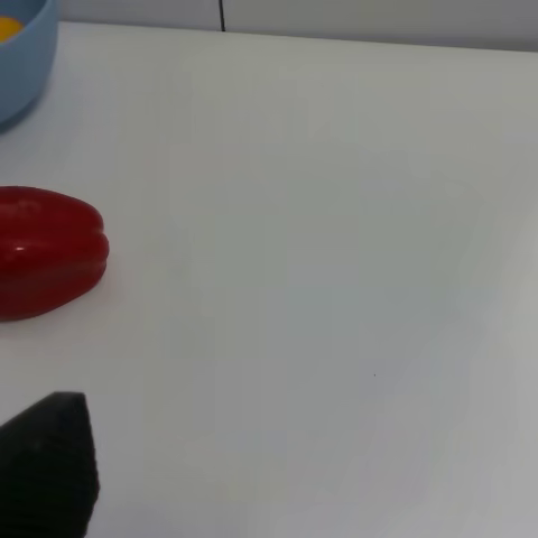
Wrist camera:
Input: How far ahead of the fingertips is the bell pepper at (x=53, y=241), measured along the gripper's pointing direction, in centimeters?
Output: Roughly 30.3 centimeters ahead of the tips.
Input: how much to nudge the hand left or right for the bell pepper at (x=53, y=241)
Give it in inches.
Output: 7.6 inches to the left to line up with the bell pepper at (x=53, y=241).
